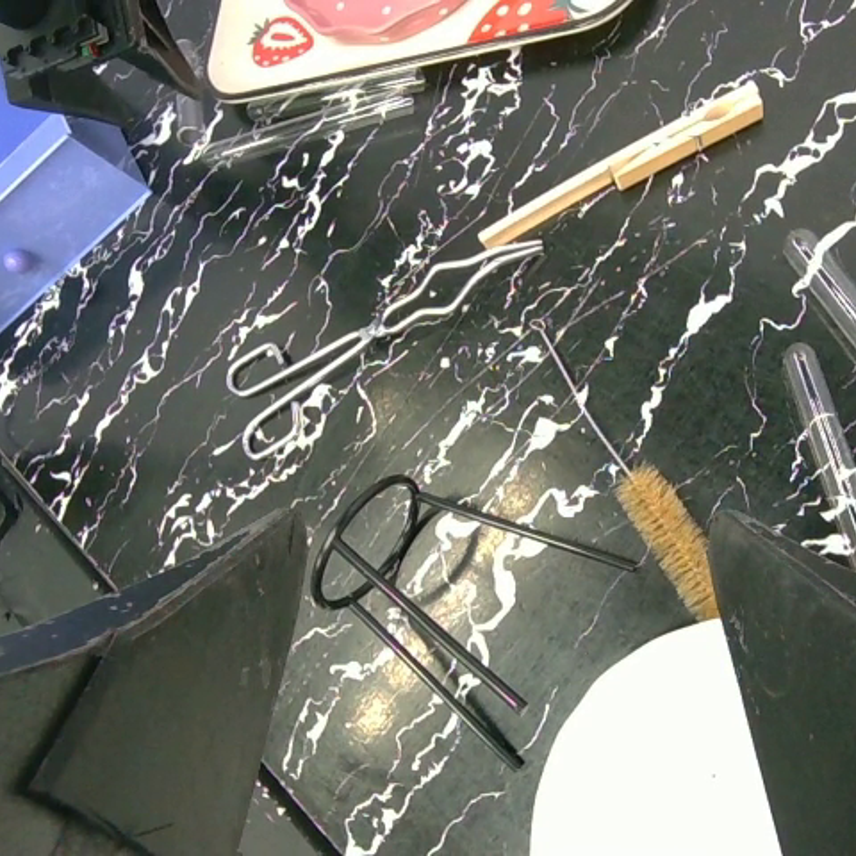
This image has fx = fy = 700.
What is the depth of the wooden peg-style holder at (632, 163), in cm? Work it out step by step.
True span ~ 17.7 cm
Edges: (479, 241), (760, 98)
Span in the image = sqrt((760 - 479)**2 + (241 - 98)**2) = 315 px
Depth = focal length * true span / span in the image = 700 * 17.7 / 315 = 39.3 cm
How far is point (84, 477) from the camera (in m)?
0.516
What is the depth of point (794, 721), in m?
0.104
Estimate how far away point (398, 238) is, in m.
0.463
